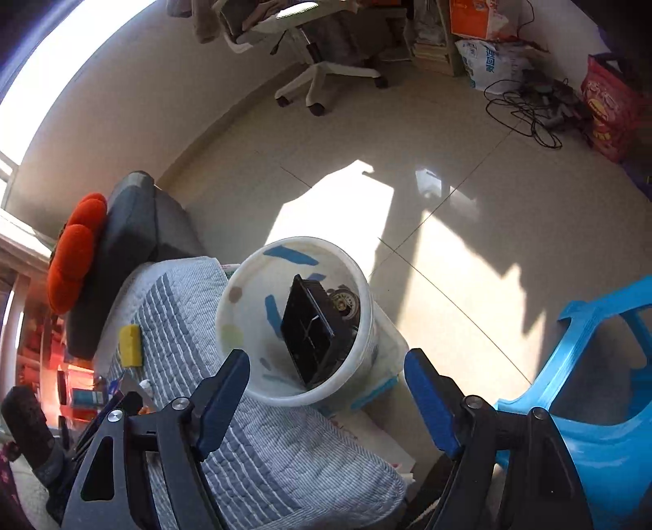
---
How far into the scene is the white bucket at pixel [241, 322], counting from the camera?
31.9 cm
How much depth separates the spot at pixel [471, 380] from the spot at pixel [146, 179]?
33.2 cm
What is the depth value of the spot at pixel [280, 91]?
100.8 cm
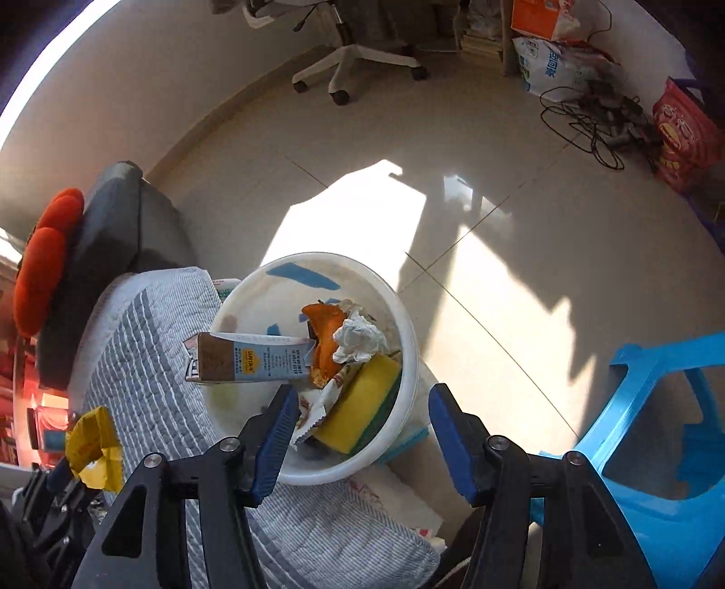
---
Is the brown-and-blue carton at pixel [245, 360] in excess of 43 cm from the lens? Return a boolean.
false
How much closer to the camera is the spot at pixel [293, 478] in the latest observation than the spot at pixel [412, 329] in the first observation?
32.4 cm
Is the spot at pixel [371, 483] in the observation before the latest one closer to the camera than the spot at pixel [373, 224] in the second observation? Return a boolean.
true
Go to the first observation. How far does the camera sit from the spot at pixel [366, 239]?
61.4 cm
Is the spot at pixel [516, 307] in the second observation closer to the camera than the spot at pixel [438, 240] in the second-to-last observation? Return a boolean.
true
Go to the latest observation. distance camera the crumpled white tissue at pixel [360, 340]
22.4 cm
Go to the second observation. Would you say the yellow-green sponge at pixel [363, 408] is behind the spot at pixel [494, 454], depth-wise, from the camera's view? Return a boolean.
true
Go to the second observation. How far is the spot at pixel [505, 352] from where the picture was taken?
45.1 cm
